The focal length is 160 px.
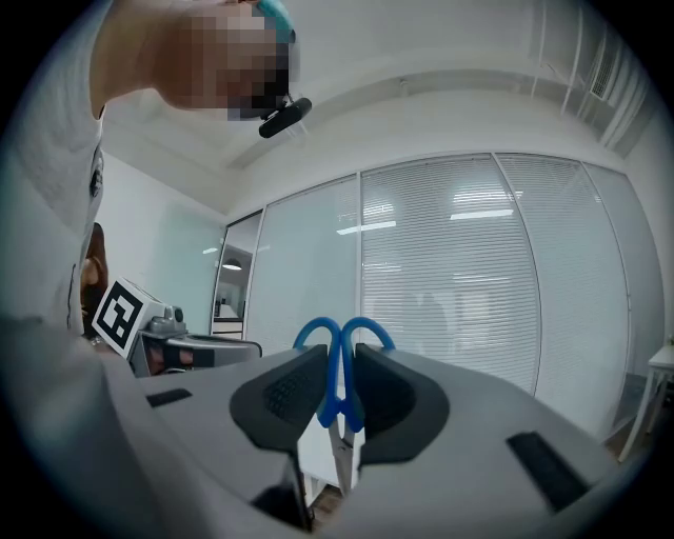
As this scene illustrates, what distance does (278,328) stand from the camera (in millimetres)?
1120

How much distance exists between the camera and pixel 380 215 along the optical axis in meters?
1.000

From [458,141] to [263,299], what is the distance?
6.446 ft

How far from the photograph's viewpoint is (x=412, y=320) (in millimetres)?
793

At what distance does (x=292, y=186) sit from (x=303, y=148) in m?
0.537

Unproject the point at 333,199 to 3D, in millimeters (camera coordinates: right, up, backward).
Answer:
(-38, 521, -1166)

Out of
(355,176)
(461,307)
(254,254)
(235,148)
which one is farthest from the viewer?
(235,148)

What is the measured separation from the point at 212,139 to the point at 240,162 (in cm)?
52.3

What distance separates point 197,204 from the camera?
150.3 cm

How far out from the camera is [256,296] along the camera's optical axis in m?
1.290

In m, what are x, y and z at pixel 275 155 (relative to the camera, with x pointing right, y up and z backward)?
(-0.802, 1.431, -1.709)

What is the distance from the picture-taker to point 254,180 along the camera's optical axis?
1762 millimetres

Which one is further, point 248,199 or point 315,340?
point 248,199

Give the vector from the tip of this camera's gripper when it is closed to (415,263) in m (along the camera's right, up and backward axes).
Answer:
(0.444, 0.073, -0.742)

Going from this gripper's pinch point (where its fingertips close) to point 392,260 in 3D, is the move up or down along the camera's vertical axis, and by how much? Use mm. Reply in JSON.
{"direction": "up", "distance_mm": 93}

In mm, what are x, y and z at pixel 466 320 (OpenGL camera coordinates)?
(656, -275, -666)

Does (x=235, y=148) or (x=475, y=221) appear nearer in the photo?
(x=475, y=221)

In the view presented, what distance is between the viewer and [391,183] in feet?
3.333

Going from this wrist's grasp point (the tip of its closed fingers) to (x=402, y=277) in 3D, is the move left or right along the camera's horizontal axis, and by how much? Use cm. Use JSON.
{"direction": "right", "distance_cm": 37.4}

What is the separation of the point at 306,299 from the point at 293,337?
0.968 feet

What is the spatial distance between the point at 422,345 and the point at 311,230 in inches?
41.73

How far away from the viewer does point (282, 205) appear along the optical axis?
139.6cm

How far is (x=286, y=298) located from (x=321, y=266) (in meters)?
0.365

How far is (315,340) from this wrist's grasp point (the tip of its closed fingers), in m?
0.983

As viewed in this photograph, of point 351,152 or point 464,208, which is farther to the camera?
point 351,152

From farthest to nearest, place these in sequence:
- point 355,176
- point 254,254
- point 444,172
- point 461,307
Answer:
point 254,254
point 355,176
point 444,172
point 461,307

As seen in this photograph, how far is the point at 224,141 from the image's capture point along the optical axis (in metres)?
1.481
